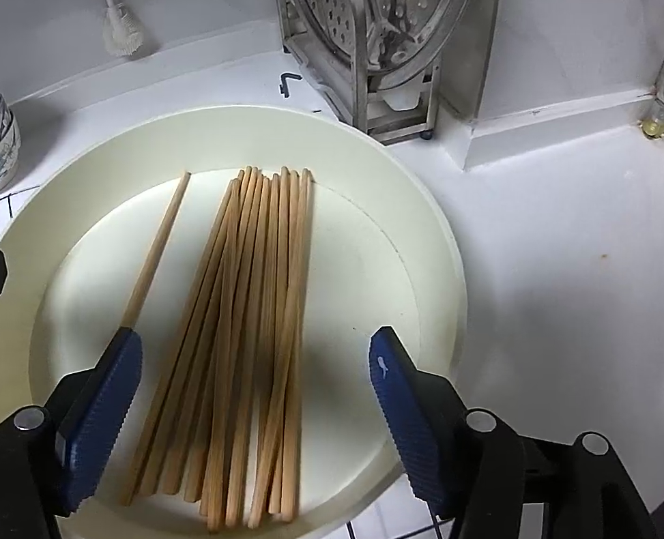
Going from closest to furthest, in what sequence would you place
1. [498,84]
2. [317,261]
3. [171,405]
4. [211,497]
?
[211,497] → [171,405] → [317,261] → [498,84]

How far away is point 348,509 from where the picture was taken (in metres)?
0.148

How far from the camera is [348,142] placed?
0.882ft

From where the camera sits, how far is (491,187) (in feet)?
1.126

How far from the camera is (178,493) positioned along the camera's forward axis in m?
0.194

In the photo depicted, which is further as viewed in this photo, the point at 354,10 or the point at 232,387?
the point at 354,10

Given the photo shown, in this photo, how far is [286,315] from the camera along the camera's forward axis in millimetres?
247

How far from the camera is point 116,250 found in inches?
11.14

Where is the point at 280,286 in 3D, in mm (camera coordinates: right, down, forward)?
(-32, 11, 262)

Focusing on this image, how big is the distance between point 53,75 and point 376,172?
418mm

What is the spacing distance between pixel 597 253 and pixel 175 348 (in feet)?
1.098

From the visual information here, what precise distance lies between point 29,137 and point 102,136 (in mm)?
122

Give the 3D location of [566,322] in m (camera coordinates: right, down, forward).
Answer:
(0.176, 0.041, 0.275)

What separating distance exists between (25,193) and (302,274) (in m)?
0.286

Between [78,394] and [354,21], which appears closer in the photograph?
[78,394]

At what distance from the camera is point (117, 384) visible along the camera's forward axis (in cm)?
9.3

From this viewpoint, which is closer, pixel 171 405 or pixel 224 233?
pixel 171 405

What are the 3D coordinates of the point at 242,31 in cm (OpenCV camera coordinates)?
(-9.9, -28.8, 44.2)

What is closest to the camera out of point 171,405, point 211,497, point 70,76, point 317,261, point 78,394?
point 78,394

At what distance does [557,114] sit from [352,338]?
0.970 feet

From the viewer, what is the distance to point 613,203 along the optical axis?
0.337 metres

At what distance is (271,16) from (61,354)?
1.447 feet

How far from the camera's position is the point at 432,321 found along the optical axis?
0.232m
